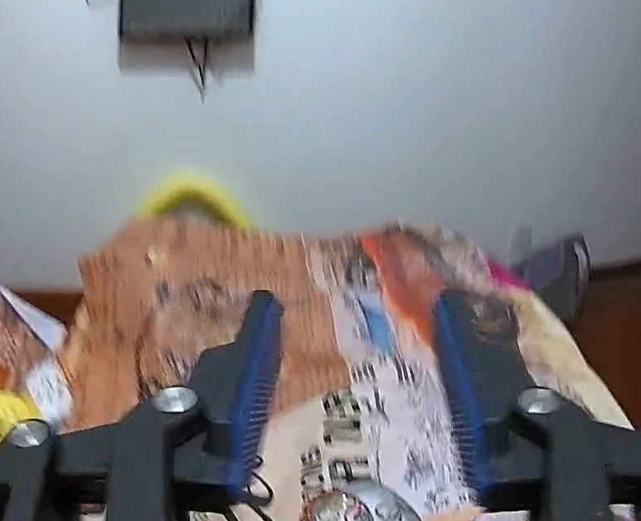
1. Where in the image do you see a printed bedspread, and how far from the camera (in metres)?
408,438, 0.5 m
